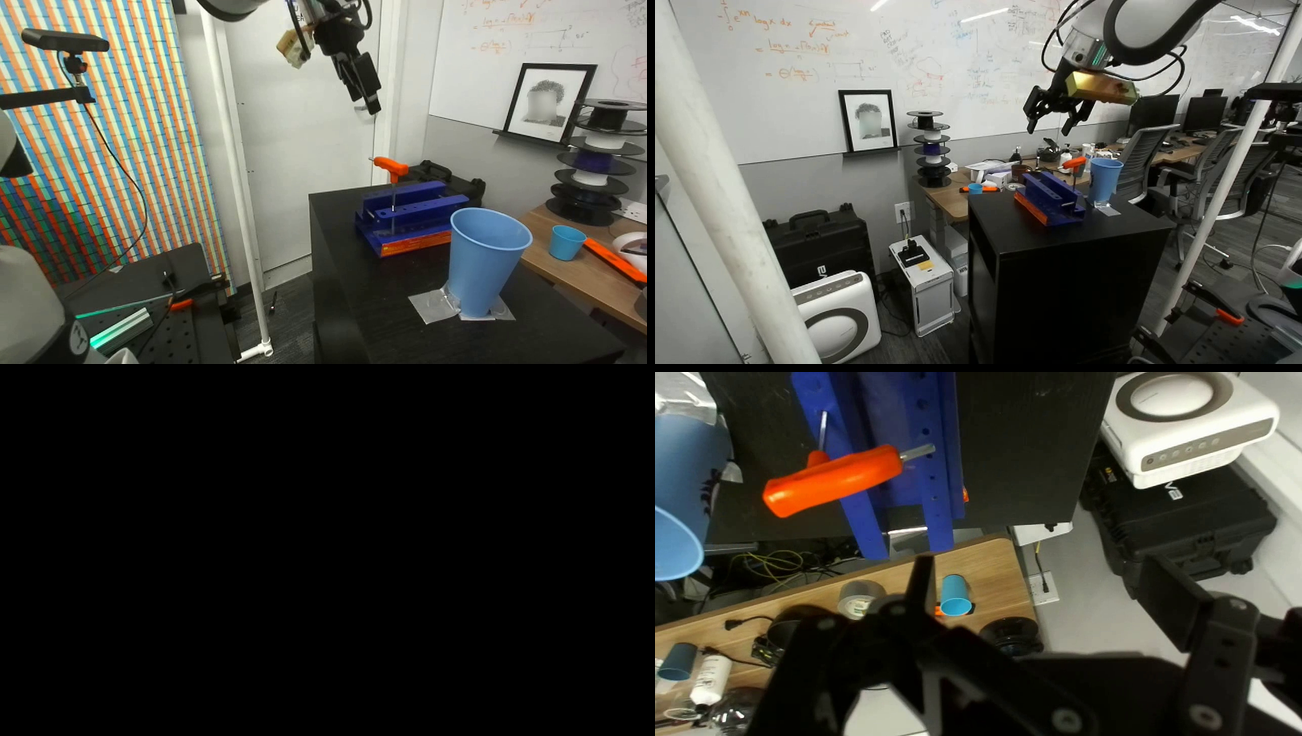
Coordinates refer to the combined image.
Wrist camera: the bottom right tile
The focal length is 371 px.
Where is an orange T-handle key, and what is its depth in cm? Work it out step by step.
Location: (832, 479)
Opposite edges: (762, 498), (897, 450)
Apparent span = sqrt((897 - 762)**2 + (498 - 450)**2) = 143 px
Physical span ~ 7.4 cm
Depth = focal length * physical span / apparent span = 371 * 7.4 / 143 = 19.2 cm
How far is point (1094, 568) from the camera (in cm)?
145.3
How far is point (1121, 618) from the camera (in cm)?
132.8
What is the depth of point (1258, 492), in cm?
113.6
